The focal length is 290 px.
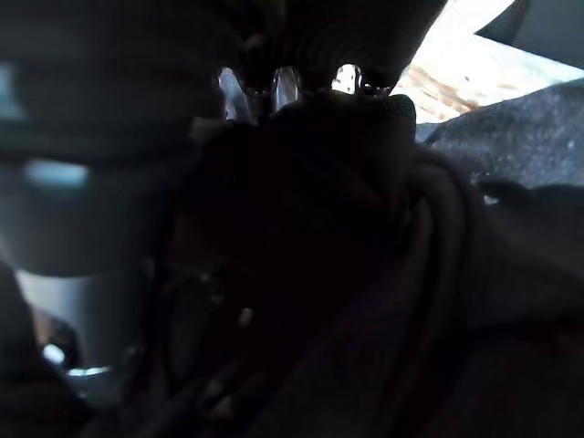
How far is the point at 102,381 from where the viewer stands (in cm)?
7.6

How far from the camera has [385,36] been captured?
2.65 inches

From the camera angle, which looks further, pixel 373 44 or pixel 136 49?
pixel 373 44

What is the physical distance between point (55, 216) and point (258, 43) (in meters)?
0.059

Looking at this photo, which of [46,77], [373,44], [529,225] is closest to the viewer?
[46,77]

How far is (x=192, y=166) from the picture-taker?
69 mm

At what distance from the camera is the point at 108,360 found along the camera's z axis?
0.250 ft

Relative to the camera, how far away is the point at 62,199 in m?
0.063

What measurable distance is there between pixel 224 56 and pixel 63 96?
0.096 feet

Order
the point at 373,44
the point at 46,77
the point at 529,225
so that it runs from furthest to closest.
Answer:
the point at 529,225 → the point at 373,44 → the point at 46,77

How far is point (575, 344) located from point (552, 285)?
1.7 centimetres

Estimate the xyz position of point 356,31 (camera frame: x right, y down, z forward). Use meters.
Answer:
(0.018, -0.047, 0.067)

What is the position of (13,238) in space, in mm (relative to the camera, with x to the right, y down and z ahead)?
(-62, 1, 67)

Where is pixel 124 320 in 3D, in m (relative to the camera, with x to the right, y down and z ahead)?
(-0.040, 0.023, 0.075)

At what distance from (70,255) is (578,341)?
0.134 m

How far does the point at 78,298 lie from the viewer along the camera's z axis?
0.069m

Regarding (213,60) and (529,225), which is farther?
(529,225)

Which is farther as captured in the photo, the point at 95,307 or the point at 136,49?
the point at 95,307

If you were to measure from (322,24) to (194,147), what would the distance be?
41 mm

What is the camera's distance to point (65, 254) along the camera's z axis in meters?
0.062

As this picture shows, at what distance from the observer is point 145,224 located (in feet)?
0.220

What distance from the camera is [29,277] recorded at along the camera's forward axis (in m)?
0.066
